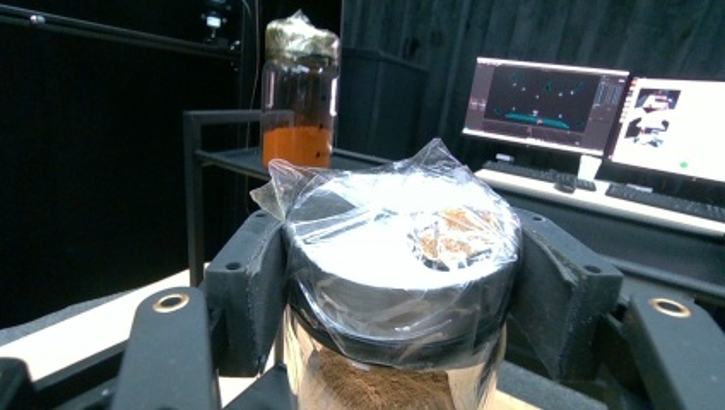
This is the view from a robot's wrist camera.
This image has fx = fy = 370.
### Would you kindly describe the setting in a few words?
A dark-walled workspace with computer monitors

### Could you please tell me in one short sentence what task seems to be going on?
A gripper is holding a container covered with clear plastic wrap.

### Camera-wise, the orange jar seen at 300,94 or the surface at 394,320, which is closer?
surface at 394,320

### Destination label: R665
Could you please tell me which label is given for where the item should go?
R665

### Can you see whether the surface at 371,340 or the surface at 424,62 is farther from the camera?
surface at 424,62

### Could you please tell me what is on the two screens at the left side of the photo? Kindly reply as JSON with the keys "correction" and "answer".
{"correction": "The two screens are on the right side of the photo, not the left.", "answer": "One shows a dark window with teal shapes, and the other shows a mostly white page with an image."}

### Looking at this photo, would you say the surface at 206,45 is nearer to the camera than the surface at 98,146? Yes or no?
no

